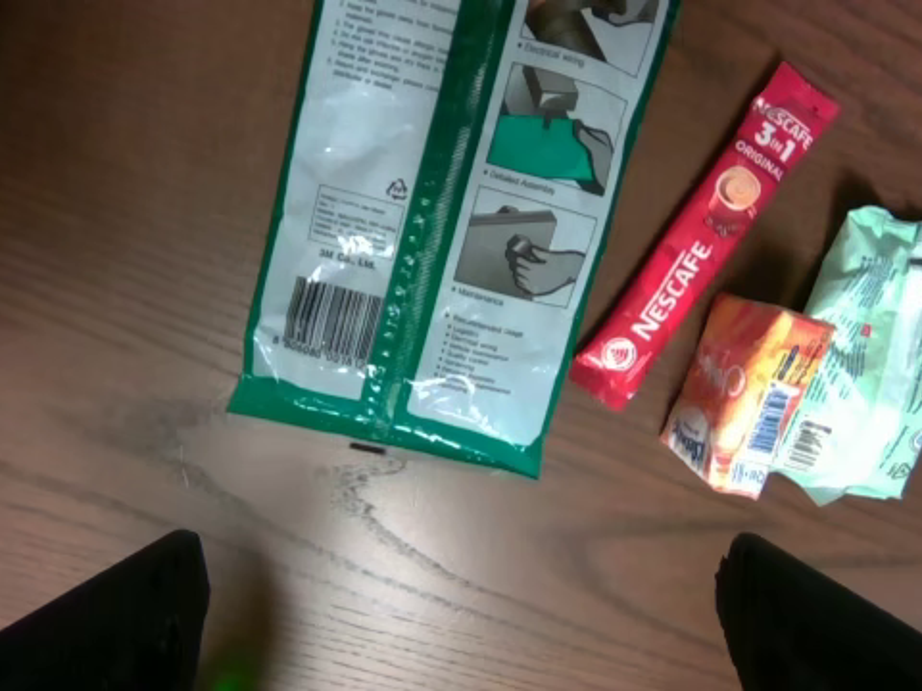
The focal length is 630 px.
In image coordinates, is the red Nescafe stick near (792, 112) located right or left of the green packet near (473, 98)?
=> Right
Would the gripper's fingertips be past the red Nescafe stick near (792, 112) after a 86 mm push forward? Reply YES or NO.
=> NO
